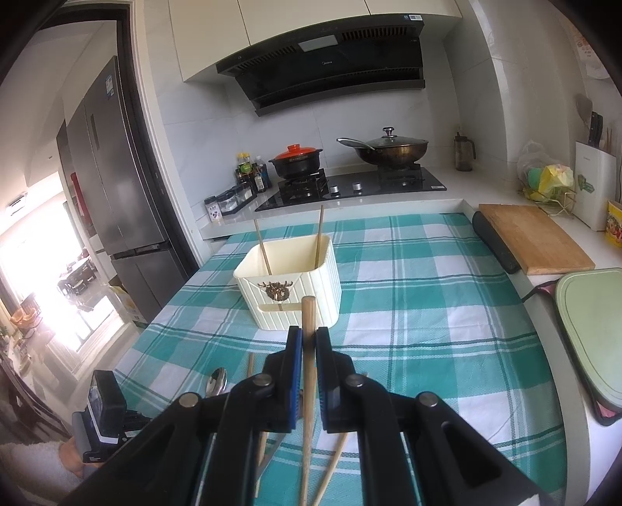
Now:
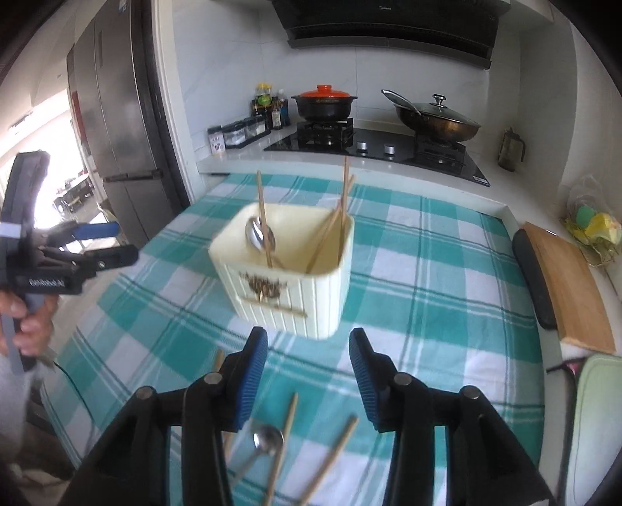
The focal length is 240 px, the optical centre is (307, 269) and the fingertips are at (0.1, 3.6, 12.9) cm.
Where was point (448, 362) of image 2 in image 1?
[432, 321]
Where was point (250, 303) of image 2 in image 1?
[269, 312]
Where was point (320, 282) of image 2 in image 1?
[313, 274]
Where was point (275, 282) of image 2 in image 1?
[284, 284]
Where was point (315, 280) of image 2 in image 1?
[309, 274]
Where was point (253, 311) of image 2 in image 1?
[272, 318]
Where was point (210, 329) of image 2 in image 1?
[240, 343]
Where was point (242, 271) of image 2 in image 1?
[260, 283]
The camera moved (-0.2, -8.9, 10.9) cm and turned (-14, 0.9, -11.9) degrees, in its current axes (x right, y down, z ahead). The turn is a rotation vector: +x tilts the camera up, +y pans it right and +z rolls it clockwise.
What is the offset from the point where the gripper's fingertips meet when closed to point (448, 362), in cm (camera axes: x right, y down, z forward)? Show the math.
Same point in image 1: (432, 321)
Lens distortion: too large to triangulate
Estimated depth ≈ 27.1 cm
Right of the camera ≈ 19.6 cm
Down from the camera ≈ 12.8 cm
From the fingertips = (right, down, depth) − fingertips = (19.6, 12.8, 27.1) − (0.1, 3.6, 12.9) = (19.5, 9.2, 14.2) cm
Would the fingertips close on that exact spot? no
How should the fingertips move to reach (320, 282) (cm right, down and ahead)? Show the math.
Same point in image 1: (313, 274)
Lens distortion: small
With the camera's turn undone = (313, 274) rotated by (14, -0.9, 11.9) degrees = (314, 216)
Parallax in y = 216 − 282 = -66 px
Pixels from centre = 216 − 269 = -53 px
Depth = (focal length × move down − pixels from centre × move ahead) / parallax = (240 × (-8.9) − (-53) × 10.9) / (-66) = (-2136 − (-577.7)) / (-66) = -1558.3 / (-66) = 23.6 cm
Right of the camera = (x − centre x) × depth / focal length = (320 − 307) × 23.6 / 240 = 1.3 cm
Down from the camera = (y − centre y) × depth / focal length = (282 − 269) × 23.6 / 240 = 1.3 cm
From the fingertips = (right, down, depth) − fingertips = (1.3, 1.3, 23.6) − (0.1, 3.6, 12.9) = (1.2, -2.3, 10.7) cm
Would the fingertips close on that exact spot? no
